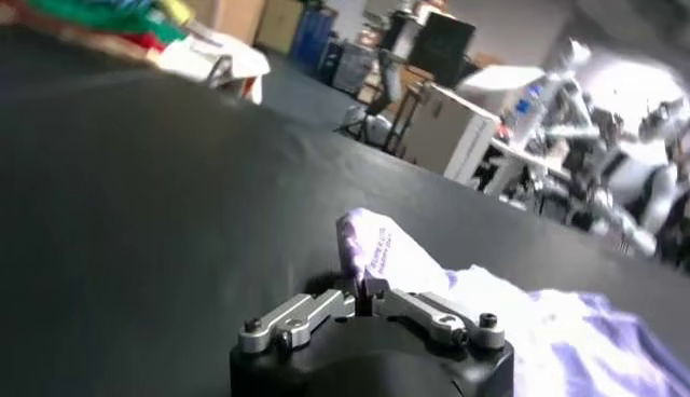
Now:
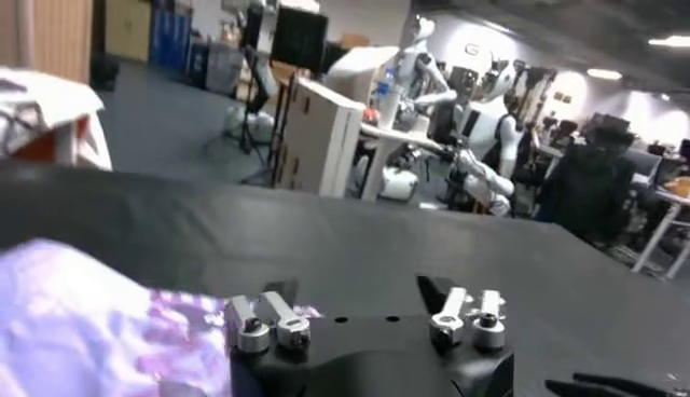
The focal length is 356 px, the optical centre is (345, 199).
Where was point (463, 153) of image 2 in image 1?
[599, 195]
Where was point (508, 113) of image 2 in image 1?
[668, 164]
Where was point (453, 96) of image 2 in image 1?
[595, 134]
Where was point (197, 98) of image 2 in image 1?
[323, 92]
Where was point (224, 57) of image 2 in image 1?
[356, 58]
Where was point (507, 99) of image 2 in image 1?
[667, 146]
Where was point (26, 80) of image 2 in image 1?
[221, 40]
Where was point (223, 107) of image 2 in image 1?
[345, 104]
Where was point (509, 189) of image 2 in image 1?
[649, 249]
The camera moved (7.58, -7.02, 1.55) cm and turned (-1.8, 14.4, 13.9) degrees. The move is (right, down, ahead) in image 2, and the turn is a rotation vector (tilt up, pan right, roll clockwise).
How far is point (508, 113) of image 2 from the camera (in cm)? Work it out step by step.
Match in image 1: (668, 164)
Lens distortion: small
With the camera's turn undone = (668, 164) rotated by (1.8, -14.4, -13.9) degrees = (520, 104)
Parallax in x = 520 − 508 = 12 px
Pixels from centre = 520 − 345 = 175 px
Depth = (focal length × move right − pixels from centre × move ahead) / parallax = (356 × 7.58 − 175 × 1.55) / 12 = (2698.48 − 271.25) / 12 = 2427.23 / 12 = 202.3 cm
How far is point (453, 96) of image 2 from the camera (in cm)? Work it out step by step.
Match in image 1: (595, 134)
Lens distortion: small
With the camera's turn undone = (595, 134) rotated by (1.8, -14.4, -13.9) degrees = (461, 89)
Parallax in x = 461 − 453 = 8 px, too small to triangulate
Estimated depth ≈ 285.8 cm
